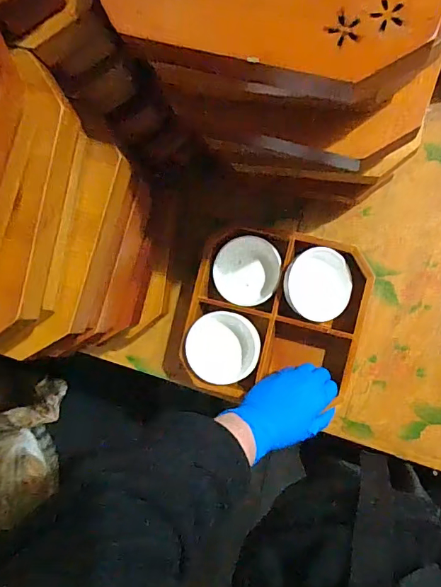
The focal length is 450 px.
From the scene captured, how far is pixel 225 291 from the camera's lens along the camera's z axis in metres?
0.565

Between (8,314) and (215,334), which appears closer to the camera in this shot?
(8,314)

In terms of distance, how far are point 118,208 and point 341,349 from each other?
31.2cm

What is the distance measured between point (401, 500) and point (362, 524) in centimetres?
8.8

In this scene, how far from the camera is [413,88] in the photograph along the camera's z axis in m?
0.324

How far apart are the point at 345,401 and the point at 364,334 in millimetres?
88

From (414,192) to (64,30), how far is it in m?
0.413

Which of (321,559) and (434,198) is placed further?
(434,198)

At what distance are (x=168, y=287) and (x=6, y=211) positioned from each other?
265 mm

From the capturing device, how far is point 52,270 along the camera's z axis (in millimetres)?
374

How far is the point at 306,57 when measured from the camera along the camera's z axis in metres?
0.270

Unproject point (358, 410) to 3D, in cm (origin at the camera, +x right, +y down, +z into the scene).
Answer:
(17.4, 14.8, 54.1)

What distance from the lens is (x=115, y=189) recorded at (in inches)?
15.65

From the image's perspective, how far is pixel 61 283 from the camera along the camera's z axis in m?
0.382

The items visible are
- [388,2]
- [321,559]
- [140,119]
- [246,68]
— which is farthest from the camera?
[140,119]

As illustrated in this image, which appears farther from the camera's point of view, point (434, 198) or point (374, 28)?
point (434, 198)

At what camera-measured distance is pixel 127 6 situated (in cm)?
29.9

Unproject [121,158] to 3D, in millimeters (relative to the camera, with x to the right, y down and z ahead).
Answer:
(-82, -112, 393)

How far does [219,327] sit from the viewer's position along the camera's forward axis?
21.65 inches

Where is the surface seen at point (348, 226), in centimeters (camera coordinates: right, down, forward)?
(16.4, -8.4, 56.1)

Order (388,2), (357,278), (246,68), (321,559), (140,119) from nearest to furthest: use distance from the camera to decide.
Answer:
(388,2), (246,68), (321,559), (140,119), (357,278)

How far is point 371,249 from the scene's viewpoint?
0.547m

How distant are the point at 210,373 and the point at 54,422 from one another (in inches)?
19.96
